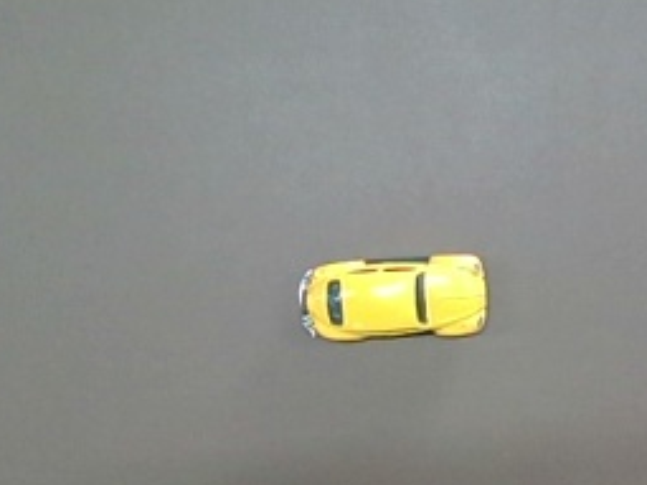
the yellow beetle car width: 45 millimetres
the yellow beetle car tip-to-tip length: 109 millimetres
